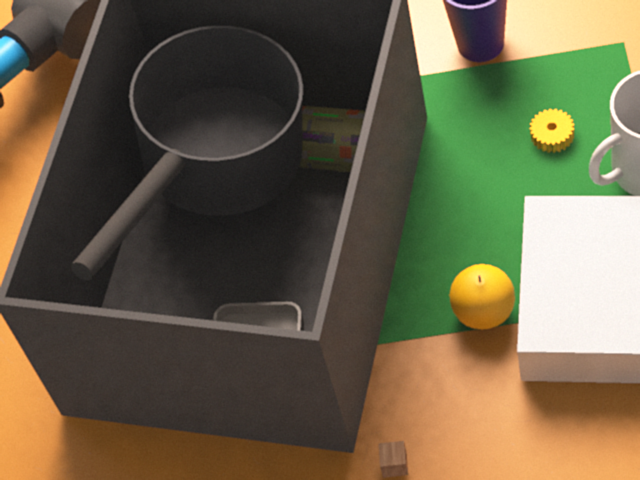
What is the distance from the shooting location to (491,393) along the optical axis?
5.558 feet

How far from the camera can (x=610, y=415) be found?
166.3 cm

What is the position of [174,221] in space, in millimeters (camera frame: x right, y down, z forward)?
(-154, -20, 1856)

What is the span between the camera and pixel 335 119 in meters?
1.815

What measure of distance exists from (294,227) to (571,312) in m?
0.323

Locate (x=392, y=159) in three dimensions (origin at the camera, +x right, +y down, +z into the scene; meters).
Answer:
(0.071, -0.079, 1.724)

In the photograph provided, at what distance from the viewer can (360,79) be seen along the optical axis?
183.7 centimetres

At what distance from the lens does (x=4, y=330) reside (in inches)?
71.59

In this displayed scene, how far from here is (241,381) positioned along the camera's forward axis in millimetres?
1598

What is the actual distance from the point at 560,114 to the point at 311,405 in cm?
44.8

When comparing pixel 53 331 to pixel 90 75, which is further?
pixel 90 75

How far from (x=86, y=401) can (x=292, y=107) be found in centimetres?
36.5

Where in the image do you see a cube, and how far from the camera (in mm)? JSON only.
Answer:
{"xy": [393, 459], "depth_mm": 1645}

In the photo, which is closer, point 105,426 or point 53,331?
point 53,331

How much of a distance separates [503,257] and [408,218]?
0.111 metres

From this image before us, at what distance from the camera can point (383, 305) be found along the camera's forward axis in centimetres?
175.1

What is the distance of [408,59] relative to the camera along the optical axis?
1753mm

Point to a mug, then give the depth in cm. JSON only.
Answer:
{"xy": [622, 138], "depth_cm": 172.4}

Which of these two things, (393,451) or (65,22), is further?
(65,22)
